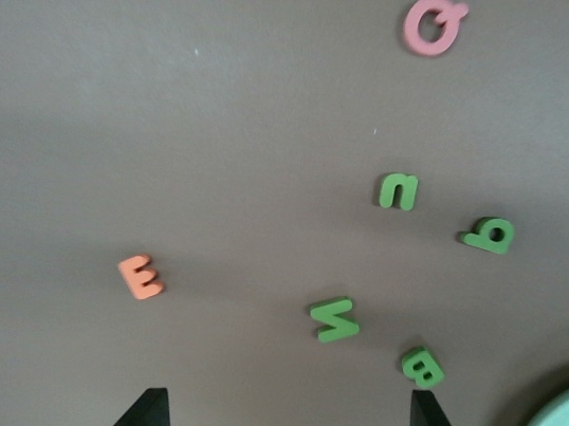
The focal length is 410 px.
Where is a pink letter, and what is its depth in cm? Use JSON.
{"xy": [139, 277], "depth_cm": 30.0}
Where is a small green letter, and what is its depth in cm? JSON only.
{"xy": [395, 180], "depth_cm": 27.7}
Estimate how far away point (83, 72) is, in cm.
26.6
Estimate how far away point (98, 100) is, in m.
0.27
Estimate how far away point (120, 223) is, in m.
0.30
